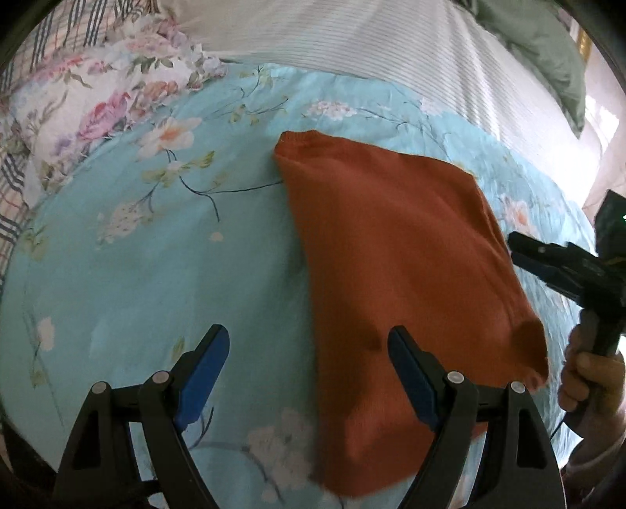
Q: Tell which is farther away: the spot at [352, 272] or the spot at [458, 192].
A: the spot at [458, 192]
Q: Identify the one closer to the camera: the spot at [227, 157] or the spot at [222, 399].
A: the spot at [222, 399]
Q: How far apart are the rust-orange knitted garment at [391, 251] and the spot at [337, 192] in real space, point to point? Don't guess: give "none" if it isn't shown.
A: 2.4 inches
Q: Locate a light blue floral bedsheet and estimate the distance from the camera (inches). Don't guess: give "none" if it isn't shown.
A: [157, 274], 6.5 inches
